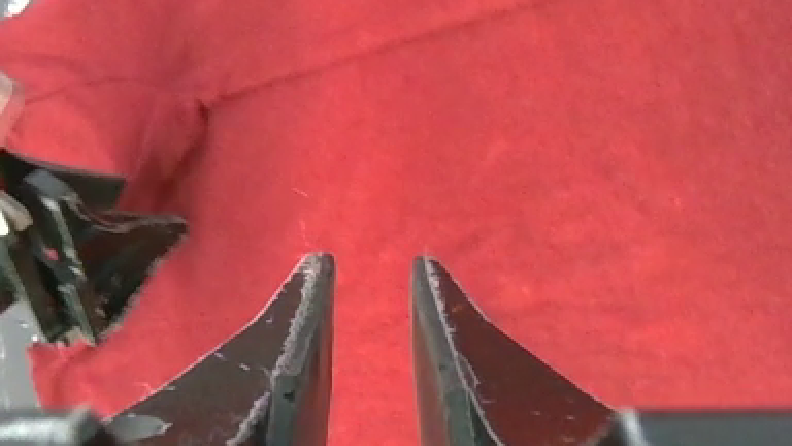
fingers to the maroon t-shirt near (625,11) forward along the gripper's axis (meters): 0.144
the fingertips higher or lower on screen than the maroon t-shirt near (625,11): lower
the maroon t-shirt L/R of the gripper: right
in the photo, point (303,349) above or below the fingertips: below
